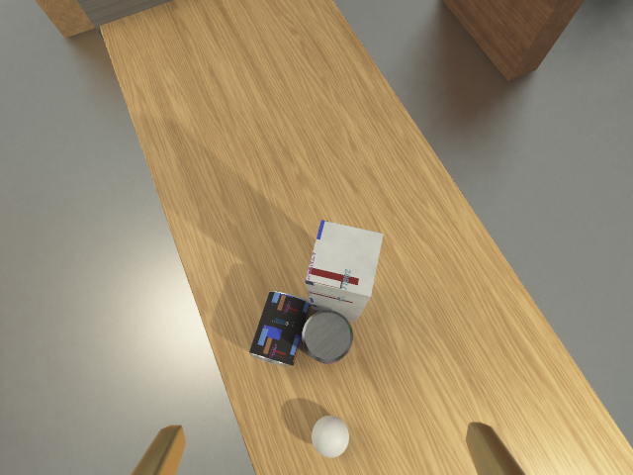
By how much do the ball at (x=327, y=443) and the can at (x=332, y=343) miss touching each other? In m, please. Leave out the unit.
0.076
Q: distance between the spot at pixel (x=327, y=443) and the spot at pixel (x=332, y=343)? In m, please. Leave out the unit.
0.146
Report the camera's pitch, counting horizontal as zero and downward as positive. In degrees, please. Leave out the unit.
70
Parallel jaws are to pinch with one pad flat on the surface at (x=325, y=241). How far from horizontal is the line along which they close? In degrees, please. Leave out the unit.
90
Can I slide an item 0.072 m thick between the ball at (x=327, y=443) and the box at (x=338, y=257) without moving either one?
yes
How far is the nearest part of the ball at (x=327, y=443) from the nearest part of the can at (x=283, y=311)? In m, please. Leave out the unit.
0.087
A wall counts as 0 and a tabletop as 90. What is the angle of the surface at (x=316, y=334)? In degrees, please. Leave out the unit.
90
